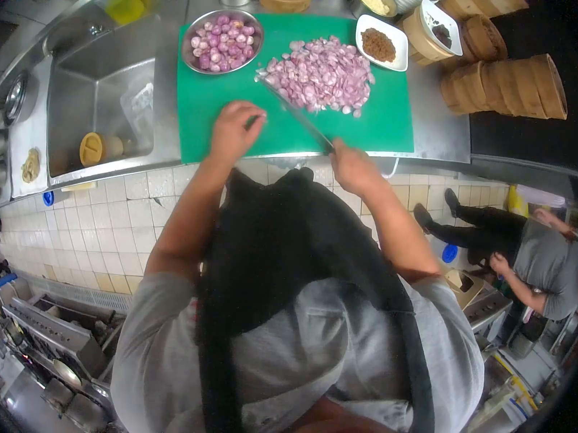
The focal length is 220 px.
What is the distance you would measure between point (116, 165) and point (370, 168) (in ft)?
2.08

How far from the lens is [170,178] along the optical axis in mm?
1264

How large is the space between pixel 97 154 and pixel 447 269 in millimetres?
2278

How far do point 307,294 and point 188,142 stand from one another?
16.76 inches

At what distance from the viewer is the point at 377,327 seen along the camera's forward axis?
0.17m

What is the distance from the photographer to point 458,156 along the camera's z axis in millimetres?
566

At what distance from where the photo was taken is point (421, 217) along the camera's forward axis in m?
1.55

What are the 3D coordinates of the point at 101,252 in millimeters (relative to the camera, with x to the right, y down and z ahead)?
(-1552, 312, 1345)

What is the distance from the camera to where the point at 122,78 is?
607 mm

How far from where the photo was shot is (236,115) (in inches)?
14.91

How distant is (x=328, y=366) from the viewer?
0.456 feet

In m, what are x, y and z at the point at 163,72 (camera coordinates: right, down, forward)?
(-0.317, -0.374, 0.414)

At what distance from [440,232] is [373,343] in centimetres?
194.4

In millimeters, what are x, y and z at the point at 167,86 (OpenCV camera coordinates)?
(-300, -332, 428)

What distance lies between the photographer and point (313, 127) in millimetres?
429

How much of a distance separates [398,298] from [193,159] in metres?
0.47

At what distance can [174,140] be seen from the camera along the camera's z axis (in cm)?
46.5

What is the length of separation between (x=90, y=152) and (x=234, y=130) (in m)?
0.68
